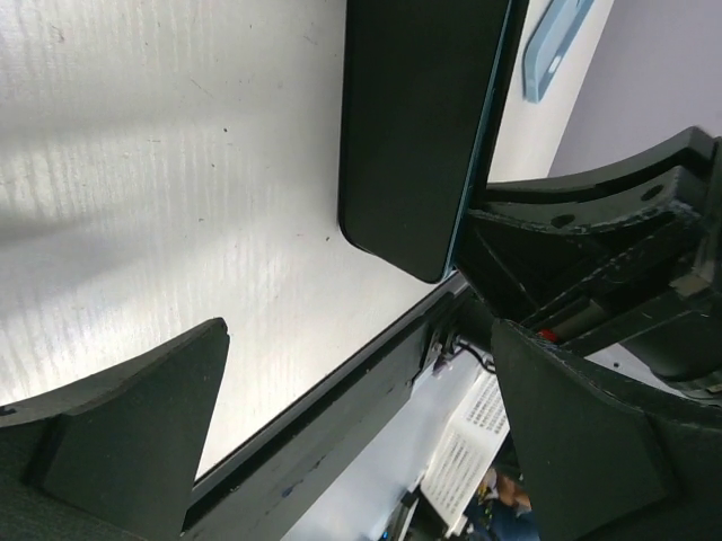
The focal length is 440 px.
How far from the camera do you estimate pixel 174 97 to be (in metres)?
0.14

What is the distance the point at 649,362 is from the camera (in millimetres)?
184

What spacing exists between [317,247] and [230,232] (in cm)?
6.7

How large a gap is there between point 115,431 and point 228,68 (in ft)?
0.41

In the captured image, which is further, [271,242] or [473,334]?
[473,334]

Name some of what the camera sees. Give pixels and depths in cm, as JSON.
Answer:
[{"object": "loose light blue case", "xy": [558, 45], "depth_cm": 44.0}]

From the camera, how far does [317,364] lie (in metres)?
0.31

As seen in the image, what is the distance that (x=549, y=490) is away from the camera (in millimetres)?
103

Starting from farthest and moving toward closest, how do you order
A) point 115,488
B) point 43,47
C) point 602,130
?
point 602,130, point 43,47, point 115,488

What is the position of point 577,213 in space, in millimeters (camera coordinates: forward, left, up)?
(173, -83, 25)

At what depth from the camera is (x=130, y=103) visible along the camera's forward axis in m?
0.13

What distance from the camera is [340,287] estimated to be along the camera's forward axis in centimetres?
29.0

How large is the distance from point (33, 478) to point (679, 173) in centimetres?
19.0

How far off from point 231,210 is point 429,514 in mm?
1029

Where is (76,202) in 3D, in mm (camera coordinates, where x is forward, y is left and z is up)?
(131, 86, 22)

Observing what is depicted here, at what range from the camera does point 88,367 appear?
0.523 feet

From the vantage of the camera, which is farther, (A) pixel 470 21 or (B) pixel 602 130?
(B) pixel 602 130

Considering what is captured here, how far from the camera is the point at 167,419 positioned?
0.341 feet
